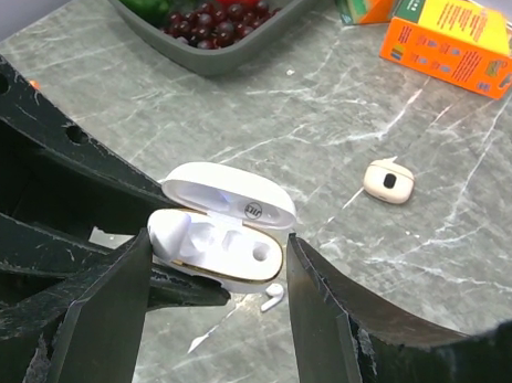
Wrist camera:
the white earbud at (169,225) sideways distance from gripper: 2 centimeters to the left.
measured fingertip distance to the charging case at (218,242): 2 centimeters.
